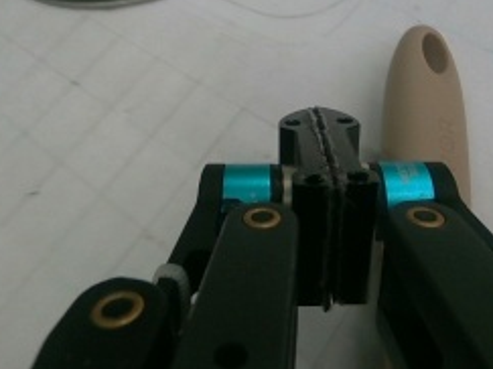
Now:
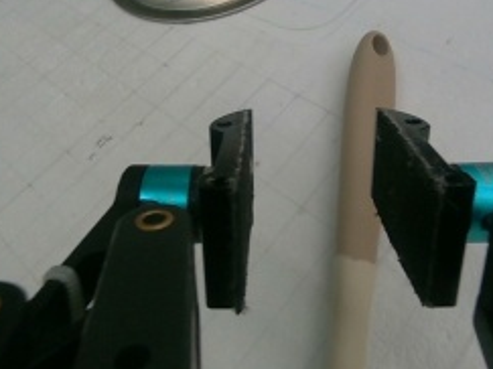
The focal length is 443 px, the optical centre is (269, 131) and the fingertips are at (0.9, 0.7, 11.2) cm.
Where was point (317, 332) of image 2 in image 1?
out of view
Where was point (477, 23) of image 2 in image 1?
out of view
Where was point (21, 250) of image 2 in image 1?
out of view
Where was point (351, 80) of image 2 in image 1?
[391, 107]
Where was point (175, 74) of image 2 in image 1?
[91, 99]
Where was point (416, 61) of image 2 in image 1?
[485, 70]
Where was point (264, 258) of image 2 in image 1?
out of view
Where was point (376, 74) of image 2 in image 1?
[433, 101]
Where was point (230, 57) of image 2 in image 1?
[180, 69]
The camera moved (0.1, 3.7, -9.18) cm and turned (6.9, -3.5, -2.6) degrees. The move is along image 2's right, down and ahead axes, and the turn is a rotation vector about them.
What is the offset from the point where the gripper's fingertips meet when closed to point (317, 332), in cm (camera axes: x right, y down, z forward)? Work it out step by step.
Match in image 1: out of view, so can't triangulate
Depth by eye: about 16.2 cm
Right of the camera = (x - centre x) * depth / focal length = (317 - 269) * 16.2 / 443 = 1.8 cm
Down from the camera = (y - centre y) * depth / focal length = (332 - 131) * 16.2 / 443 = 7.4 cm
Offset = (right, down, depth) - fingertips = (1.8, 7.4, 16.2) - (0.9, 0.7, 11.2) = (0.9, 6.7, 5.0) cm
Would the fingertips close on that exact spot? no
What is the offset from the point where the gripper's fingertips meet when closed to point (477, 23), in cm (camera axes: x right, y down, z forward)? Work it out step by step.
Match in image 1: out of view, so can't triangulate
Depth by eye: about 23.4 cm
Right of the camera = (x - centre x) * depth / focal length = (477 - 269) * 23.4 / 443 = 11.0 cm
Down from the camera = (y - centre y) * depth / focal length = (23 - 131) * 23.4 / 443 = -5.7 cm
Offset = (right, down, depth) - fingertips = (11.0, -5.7, 23.4) - (0.9, 0.7, 11.2) = (10.1, -6.4, 12.2) cm
Would the fingertips close on that exact spot? no
